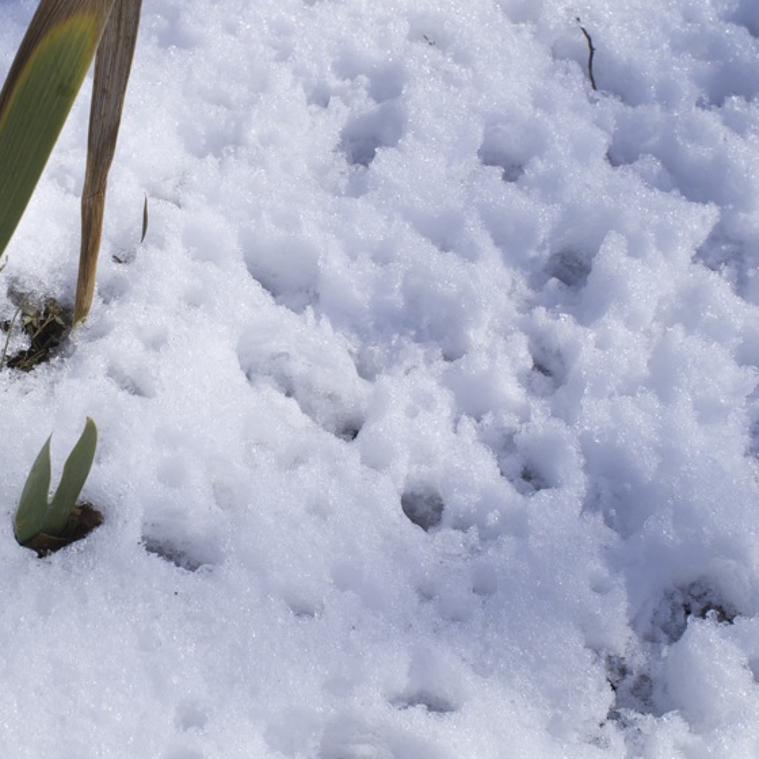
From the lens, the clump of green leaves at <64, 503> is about 0.665 m away.
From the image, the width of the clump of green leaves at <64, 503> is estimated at 0.041 m.
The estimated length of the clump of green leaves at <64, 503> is 0.070 m.
